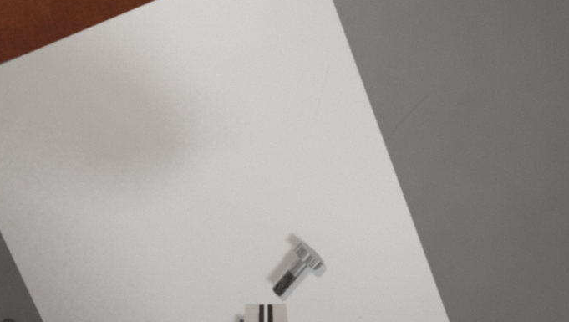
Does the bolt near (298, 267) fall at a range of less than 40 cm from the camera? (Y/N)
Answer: Y
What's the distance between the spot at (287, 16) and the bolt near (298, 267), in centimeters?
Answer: 15.6 cm
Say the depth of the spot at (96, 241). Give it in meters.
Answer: 0.250 m
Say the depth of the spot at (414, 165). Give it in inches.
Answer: 10.0 in
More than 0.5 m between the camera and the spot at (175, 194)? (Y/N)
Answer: N
